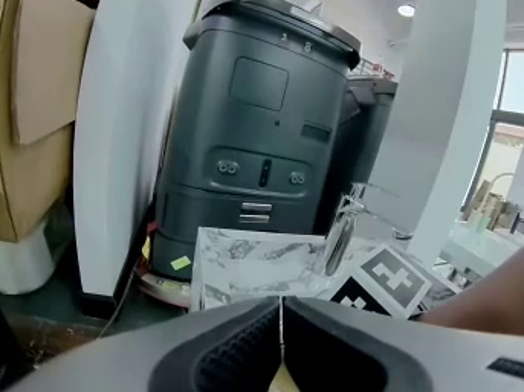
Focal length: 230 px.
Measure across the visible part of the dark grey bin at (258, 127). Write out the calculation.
Physical span ≈ 53.3 cm
Edge pixels: (169, 126), (331, 158)
Apparent span = √((331 - 169)² + (158 - 126)²) = 165 px
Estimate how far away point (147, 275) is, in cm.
70.0
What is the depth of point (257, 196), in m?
0.71
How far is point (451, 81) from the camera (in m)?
0.50
